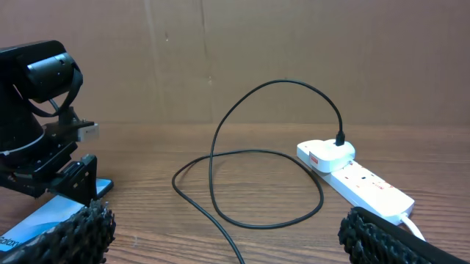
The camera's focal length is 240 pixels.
For the phone to have a larger x coordinate than the socket, which way must the x-axis increase across the image: right or left?
left
Should someone who says the socket appears right of the gripper in the wrist camera view be corrected?
no
In the camera view, which side of the phone, right or left, faces toward the gripper?
right
